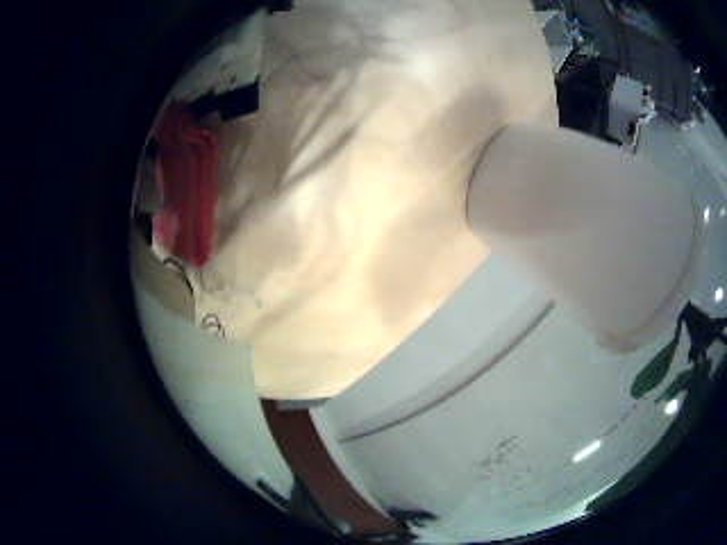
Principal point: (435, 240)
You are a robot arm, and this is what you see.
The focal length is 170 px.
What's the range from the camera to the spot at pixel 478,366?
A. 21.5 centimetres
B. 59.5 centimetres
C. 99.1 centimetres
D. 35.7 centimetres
B
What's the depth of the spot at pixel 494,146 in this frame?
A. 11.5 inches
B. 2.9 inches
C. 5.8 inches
C
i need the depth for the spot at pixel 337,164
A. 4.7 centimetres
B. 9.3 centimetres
B
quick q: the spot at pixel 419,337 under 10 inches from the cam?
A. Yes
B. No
B
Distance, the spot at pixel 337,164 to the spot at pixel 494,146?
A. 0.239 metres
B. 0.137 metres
B
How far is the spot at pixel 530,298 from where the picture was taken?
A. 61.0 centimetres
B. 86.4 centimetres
A
